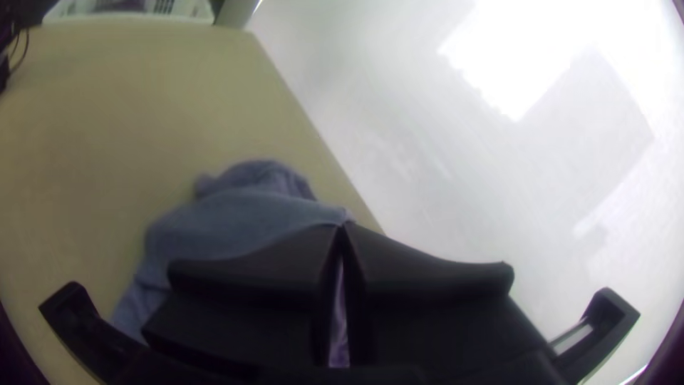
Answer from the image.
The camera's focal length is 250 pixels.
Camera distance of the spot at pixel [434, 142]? 0.45 meters.
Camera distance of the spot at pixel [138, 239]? 0.17 meters.
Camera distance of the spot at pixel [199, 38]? 0.45 meters.
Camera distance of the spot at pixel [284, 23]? 0.71 meters.
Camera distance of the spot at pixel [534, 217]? 0.33 meters.
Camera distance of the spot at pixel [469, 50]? 0.38 meters.
